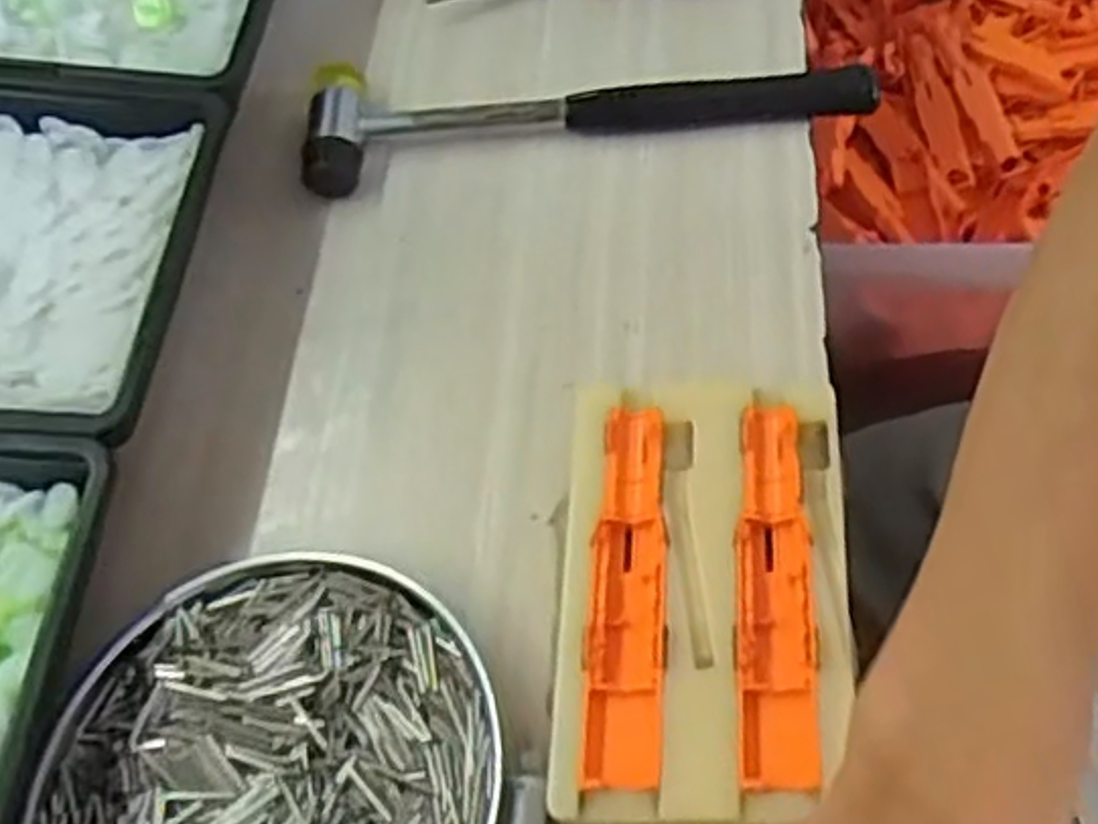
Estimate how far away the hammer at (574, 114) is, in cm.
49.1
